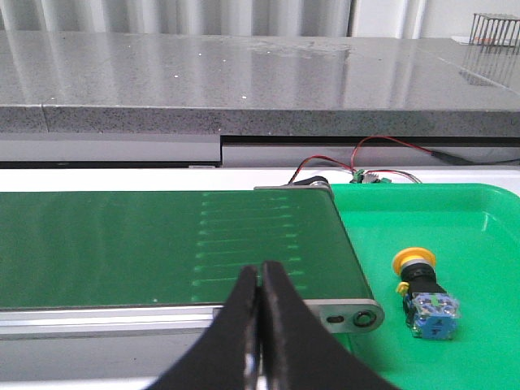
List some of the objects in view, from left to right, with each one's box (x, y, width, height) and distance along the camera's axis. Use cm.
green metal panel: [0, 188, 372, 121]; 30.7 cm
green metal panel: [333, 184, 187, 206]; 43.0 cm

